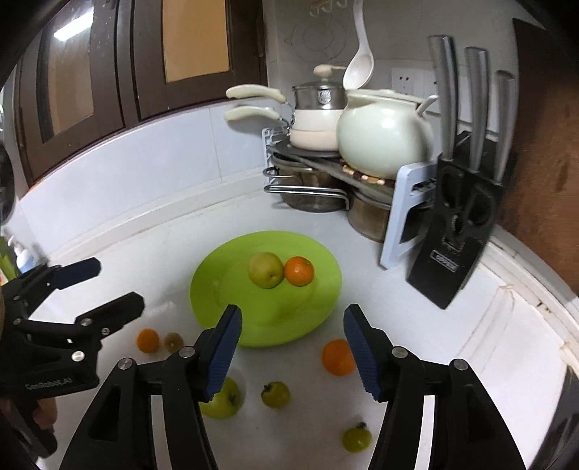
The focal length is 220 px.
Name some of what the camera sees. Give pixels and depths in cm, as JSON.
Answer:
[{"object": "green plate", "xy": [224, 282], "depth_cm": 32.9}, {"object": "black knife block", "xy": [460, 231], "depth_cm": 21.1}, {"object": "orange", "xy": [298, 270], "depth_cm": 29.7}, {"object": "green apple", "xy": [265, 270], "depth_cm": 29.4}]

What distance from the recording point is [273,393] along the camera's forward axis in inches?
7.16

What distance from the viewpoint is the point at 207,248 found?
0.405m

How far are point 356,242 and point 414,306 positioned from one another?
16.2cm

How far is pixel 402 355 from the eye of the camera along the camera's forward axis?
6.9cm

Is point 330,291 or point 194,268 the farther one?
point 194,268

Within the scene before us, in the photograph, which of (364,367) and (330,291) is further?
(330,291)

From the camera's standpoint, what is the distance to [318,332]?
261 mm

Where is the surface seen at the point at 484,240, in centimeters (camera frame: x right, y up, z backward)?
(22.2, 0.9, -18.8)

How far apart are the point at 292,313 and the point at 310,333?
0.115ft

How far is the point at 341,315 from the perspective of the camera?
280mm

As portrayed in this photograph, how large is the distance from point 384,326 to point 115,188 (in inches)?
23.94

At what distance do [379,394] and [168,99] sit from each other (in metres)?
0.637

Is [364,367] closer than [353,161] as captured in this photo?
Yes

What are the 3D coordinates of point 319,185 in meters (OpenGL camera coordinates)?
(0.053, 0.125, -0.433)

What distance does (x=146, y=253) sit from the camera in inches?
15.88

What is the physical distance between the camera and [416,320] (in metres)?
0.258

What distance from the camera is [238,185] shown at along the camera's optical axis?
55.6 cm
